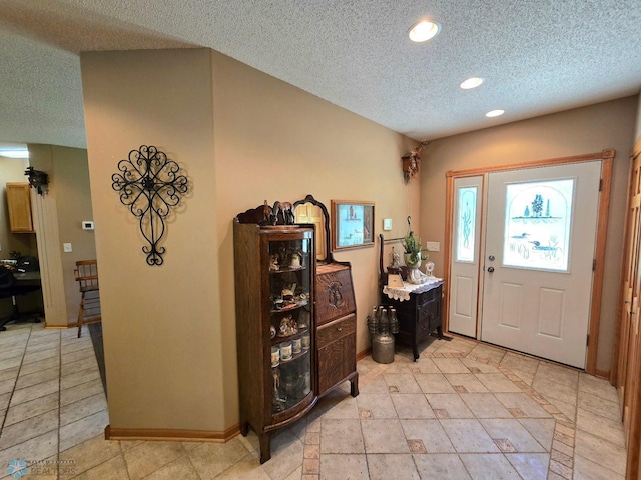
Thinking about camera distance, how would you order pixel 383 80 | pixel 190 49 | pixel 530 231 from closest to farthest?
pixel 190 49, pixel 383 80, pixel 530 231

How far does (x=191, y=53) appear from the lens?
1.67 m

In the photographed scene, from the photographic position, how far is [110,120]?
170cm

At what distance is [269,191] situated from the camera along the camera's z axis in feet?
6.69

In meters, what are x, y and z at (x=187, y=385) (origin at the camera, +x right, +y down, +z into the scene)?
(-0.93, 1.02, 1.83)

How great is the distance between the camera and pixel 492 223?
10.1 ft

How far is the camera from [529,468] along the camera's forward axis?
159cm

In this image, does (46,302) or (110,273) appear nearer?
(110,273)

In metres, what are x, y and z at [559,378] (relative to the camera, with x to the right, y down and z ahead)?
(2.29, 1.33, 2.51)

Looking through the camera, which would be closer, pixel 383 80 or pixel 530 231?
pixel 383 80

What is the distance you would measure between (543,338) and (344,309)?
2.31m

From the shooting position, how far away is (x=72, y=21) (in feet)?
4.67

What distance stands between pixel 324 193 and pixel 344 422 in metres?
1.89

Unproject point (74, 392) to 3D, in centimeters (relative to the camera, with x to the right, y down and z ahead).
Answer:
(-223, 138, 237)

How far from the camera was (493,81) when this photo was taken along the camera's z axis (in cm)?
204

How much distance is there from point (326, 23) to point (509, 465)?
111 inches

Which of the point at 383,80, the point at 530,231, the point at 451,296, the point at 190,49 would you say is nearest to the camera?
the point at 190,49

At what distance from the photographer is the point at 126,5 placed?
4.29ft

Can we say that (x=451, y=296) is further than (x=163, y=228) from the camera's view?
Yes

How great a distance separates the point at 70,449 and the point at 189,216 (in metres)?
1.76

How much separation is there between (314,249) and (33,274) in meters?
5.00

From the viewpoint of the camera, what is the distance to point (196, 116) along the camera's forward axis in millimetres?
1703

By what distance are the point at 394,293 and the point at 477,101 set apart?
2.02 meters
